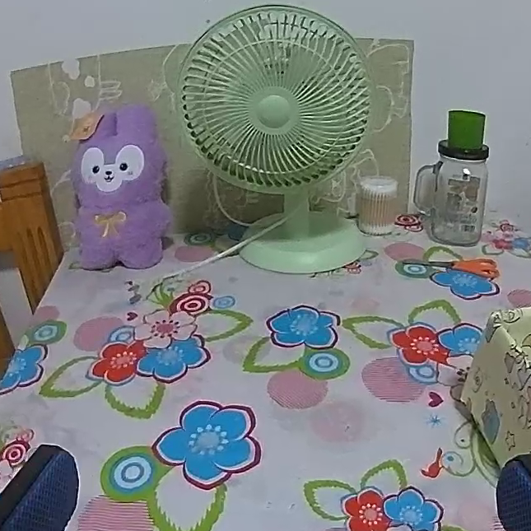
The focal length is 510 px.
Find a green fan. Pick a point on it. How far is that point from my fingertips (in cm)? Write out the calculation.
Where the fingertips would meet: pixel (282, 437), depth: about 13.1 cm
Green fan: pixel (276, 85), depth: about 47.9 cm
Ahead = object depth - fingertip depth = 47.9 - 13.1 = 34.8 cm
Right of the fingertips: about -0.8 cm
Down from the fingertips: about -25.8 cm
Straight-line distance = sqrt(ahead^2 + right^2 + down^2) = sqrt(34.8^2 + (-0.8)^2 + (-25.8)^2) = 43.3 cm
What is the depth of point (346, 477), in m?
0.354
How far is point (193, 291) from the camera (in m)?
0.603
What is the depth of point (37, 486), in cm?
8.9
